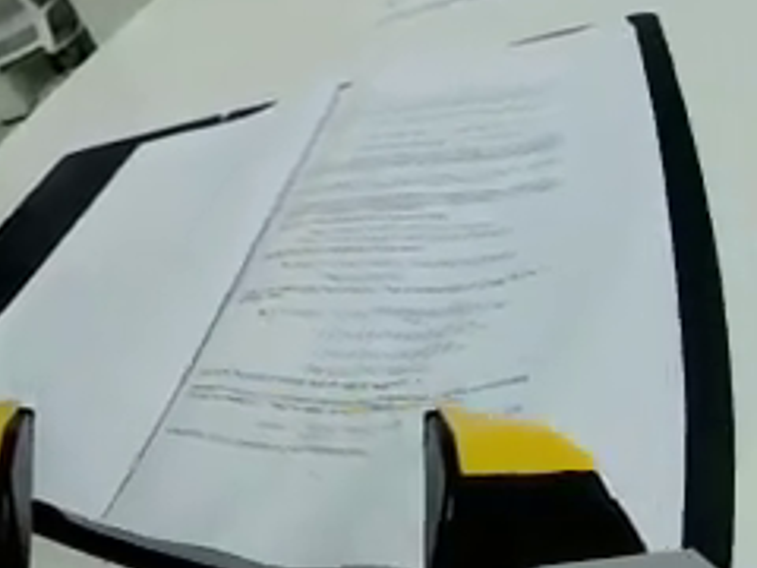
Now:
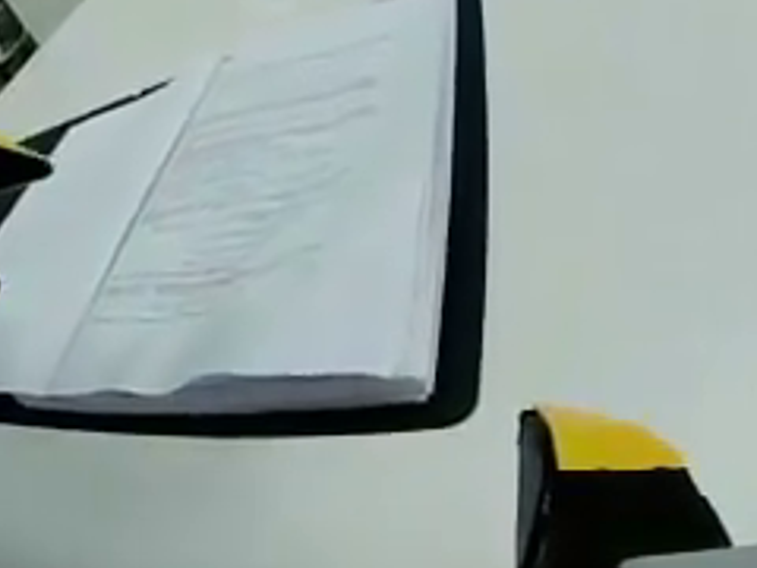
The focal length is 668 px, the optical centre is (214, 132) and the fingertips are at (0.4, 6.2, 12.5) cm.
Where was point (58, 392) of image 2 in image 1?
[132, 518]
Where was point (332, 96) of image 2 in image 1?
[502, 149]
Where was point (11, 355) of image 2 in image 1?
[63, 441]
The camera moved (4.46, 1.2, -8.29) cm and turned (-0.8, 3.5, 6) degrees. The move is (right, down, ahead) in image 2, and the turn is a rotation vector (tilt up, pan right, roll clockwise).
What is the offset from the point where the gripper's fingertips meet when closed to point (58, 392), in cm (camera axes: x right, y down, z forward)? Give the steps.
In image 1: (132, 518)
Lens distortion: too large to triangulate
Estimated depth ~ 29.0 cm
Right of the camera ~ -7.3 cm
Down from the camera ~ 12.2 cm
From the fingertips = (right, down, depth) - fingertips = (-7.3, 12.2, 29.0) - (0.4, 6.2, 12.5) = (-7.7, 6.0, 16.5) cm
Would the fingertips close on that exact spot? no
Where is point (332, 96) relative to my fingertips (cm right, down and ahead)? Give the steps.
In image 1: (502, 149)
Lens distortion: too large to triangulate
Estimated depth ~ 37.0 cm
Right of the camera = (x - centre x) * depth / focal length = (332 - 214) * 37.0 / 668 = 6.5 cm
Down from the camera = (y - centre y) * depth / focal length = (96 - 132) * 37.0 / 668 = -2.0 cm
From the fingertips = (right, down, depth) - fingertips = (6.5, -2.0, 37.0) - (0.4, 6.2, 12.5) = (6.1, -8.2, 24.5) cm
Would the fingertips close on that exact spot? no
